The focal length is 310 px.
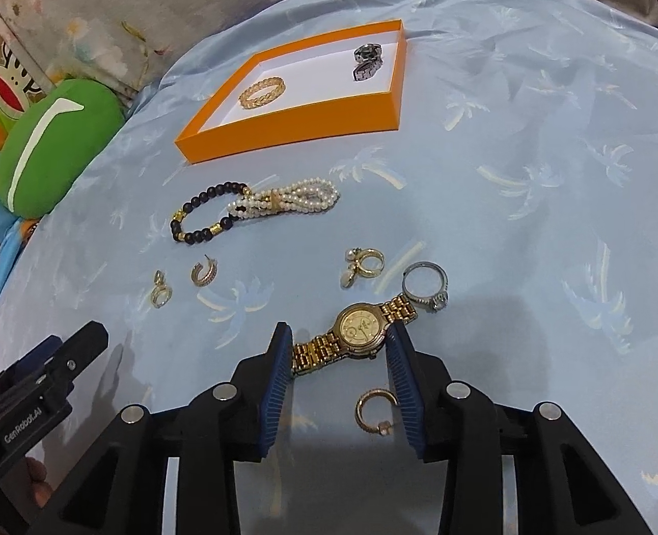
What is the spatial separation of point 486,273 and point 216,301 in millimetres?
141

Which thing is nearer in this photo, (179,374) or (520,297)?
(520,297)

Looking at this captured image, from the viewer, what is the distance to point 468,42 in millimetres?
253

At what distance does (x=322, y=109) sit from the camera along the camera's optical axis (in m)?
0.205

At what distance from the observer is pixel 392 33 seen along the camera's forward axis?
0.296 metres

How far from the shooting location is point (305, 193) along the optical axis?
18.8cm

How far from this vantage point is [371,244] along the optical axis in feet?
0.520

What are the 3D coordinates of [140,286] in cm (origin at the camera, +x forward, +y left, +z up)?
(20.3, 13.9, -1.5)

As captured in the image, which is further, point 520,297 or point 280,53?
point 280,53

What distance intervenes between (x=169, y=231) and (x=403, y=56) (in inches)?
10.49

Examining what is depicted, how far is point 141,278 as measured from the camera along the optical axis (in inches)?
8.15

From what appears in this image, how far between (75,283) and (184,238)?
168mm

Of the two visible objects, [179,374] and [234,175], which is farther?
[234,175]

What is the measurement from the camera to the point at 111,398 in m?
0.154

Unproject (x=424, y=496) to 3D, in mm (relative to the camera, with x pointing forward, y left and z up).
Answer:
(88, -33, -83)

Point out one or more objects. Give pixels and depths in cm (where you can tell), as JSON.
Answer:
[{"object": "orange tray", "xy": [295, 126], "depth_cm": 22.3}, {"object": "pearl bracelet", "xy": [295, 200]}, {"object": "black bead bracelet", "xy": [193, 213]}, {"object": "gold bracelet", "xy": [262, 91]}, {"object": "gold watch", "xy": [359, 330], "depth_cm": 12.7}, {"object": "silver ring", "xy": [425, 287]}]

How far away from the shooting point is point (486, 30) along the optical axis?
249mm

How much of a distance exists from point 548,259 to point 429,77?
0.206 m
